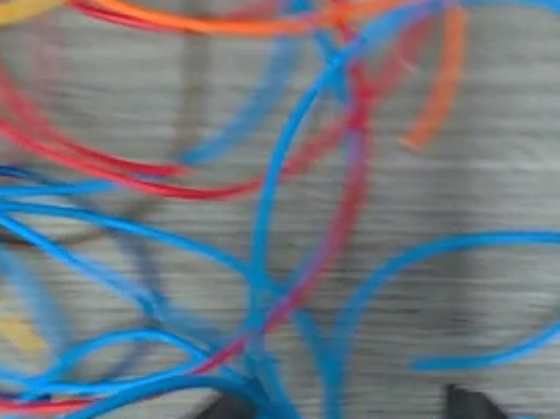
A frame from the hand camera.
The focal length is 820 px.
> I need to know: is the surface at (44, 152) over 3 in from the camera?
yes
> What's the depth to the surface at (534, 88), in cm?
15.2
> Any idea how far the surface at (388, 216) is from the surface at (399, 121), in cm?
1.8
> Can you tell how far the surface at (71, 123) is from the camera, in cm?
16.9
